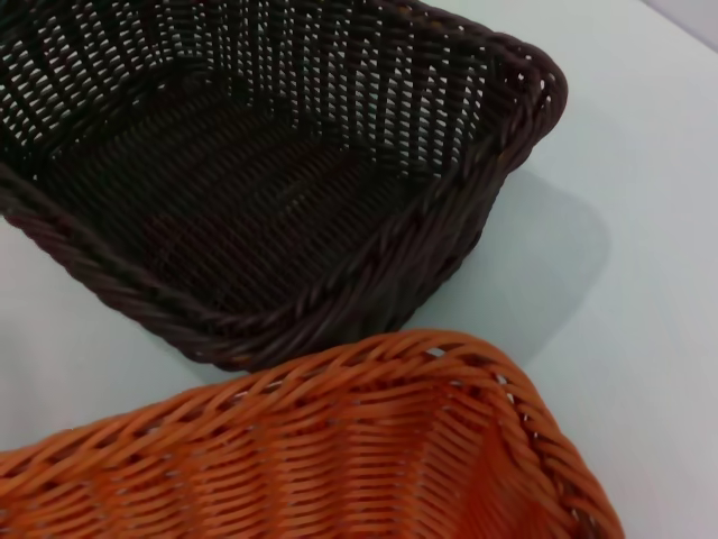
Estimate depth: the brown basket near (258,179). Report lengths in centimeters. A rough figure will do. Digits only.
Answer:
39
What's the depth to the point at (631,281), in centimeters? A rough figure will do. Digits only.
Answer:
34
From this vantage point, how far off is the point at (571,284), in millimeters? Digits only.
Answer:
336
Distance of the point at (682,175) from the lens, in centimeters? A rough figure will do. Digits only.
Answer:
38
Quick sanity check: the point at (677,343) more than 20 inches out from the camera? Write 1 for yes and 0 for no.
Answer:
0
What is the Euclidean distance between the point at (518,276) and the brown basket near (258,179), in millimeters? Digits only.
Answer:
155
